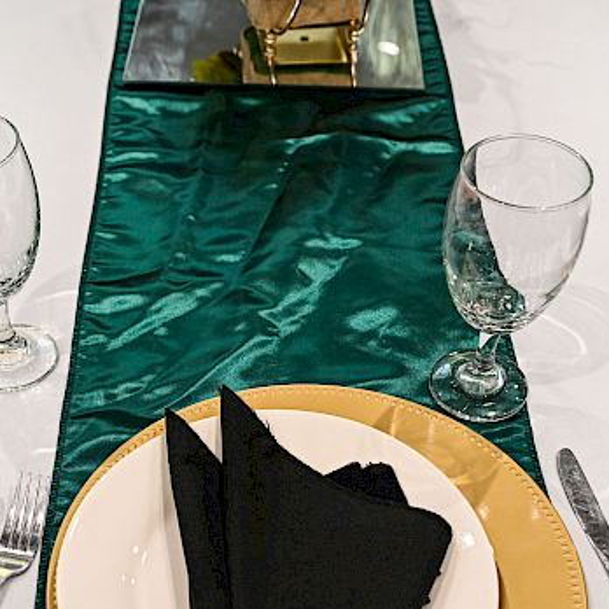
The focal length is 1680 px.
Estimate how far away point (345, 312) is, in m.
1.297
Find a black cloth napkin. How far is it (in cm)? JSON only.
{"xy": [293, 602], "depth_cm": 96.5}
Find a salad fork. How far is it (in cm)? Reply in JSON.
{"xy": [2, 569], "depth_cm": 107.9}
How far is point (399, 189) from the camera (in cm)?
143.0
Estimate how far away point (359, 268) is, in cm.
134.4
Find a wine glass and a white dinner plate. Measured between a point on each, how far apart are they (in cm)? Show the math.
Wine glass: pixel (508, 261), depth ≈ 113.0 cm
White dinner plate: pixel (154, 592), depth ≈ 101.0 cm
Difference across the image ≈ 31.3 cm
Depth difference = 113.0 - 101.0 = 12.0 cm
Straight-line distance = sqrt(difference across the image^2 + depth difference^2) = sqrt(31.3^2 + 12.0^2) = 33.5 cm
